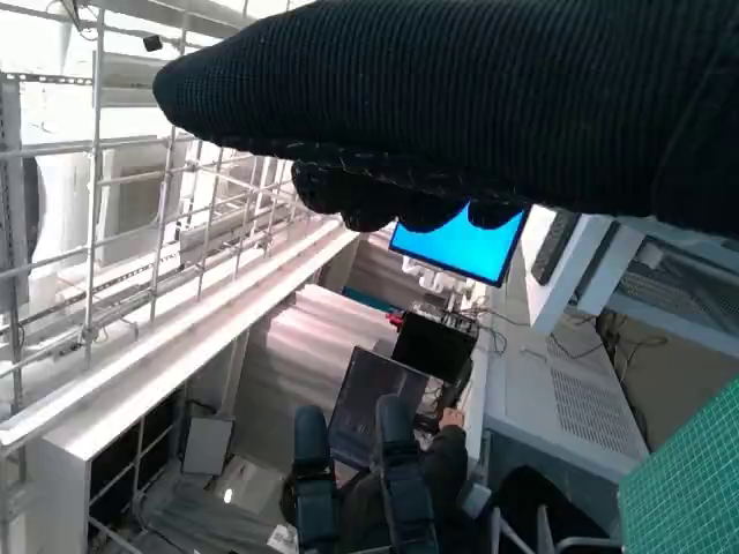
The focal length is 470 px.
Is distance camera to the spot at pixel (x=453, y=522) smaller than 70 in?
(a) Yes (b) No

(a) Yes

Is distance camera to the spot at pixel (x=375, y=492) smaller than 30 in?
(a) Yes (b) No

(b) No

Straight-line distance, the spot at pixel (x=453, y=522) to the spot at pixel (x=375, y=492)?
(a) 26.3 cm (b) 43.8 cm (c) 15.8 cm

(a) 26.3 cm

